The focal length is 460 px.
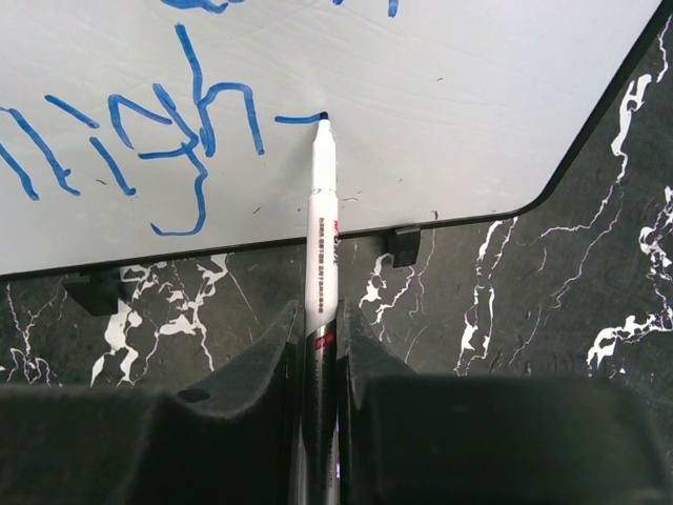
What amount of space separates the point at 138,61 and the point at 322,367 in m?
0.10

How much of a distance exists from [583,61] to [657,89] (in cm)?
16.8

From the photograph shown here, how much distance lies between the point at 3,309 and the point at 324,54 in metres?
0.22

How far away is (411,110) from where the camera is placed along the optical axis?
16.5 cm

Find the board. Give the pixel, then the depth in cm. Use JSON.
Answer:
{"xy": [488, 74], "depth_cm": 15.4}

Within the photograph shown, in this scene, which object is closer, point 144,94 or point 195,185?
point 144,94

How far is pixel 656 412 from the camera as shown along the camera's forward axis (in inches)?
11.50

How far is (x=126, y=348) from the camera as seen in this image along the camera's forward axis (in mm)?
251

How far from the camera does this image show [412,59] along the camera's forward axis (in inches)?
5.74

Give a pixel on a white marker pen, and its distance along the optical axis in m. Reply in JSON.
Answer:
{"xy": [323, 210], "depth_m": 0.148}

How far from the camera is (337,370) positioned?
0.12 m

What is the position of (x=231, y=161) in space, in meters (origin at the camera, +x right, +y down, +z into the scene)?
(-0.040, -0.035, 0.175)

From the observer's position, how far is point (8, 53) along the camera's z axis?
0.415 ft

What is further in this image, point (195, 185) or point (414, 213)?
point (414, 213)

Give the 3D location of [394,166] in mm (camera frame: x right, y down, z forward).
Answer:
(24, -36, 190)

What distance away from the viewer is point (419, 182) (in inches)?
7.94

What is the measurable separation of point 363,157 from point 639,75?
0.681 feet

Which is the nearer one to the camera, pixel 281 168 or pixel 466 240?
pixel 281 168

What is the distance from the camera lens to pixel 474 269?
27.0 centimetres
